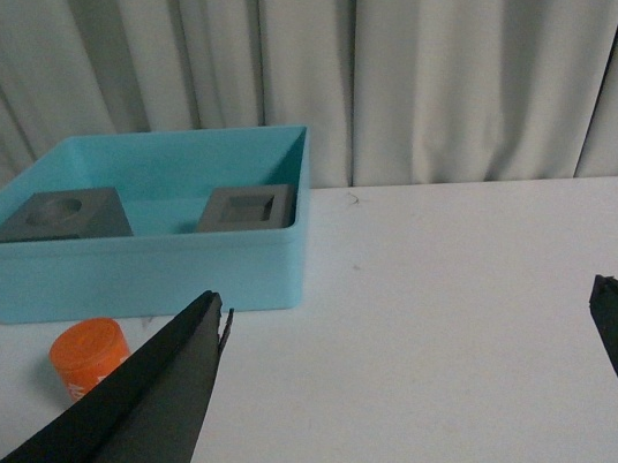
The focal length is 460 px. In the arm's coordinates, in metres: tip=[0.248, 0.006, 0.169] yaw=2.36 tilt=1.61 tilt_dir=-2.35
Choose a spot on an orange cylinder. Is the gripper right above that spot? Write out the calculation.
Orange cylinder: pixel (90, 348)
Where the gripper would land: below the picture
Error right in the picture ≈ -0.195 m
Error up in the picture ≈ 0.151 m
Picture right, in the arm's axes = (cos(yaw), sin(yaw)) = (cos(2.36), sin(2.36)) = (-0.710, 0.704)
Picture up, in the arm's axes = (-sin(yaw), cos(yaw)) = (-0.704, -0.710)
Move = error right * picture right + error up * picture up = -0.195 * (-0.710, 0.704) + 0.151 * (-0.704, -0.710) = (0.032, -0.244) m
Target = tip + move = (0.248, 0.006) + (0.032, -0.244) = (0.280, -0.238) m
Length of the move = sqrt(0.032^2 + (-0.244)^2) = 0.246 m
Lined up (within 0.02 m)? 0.246 >= 0.02, so no
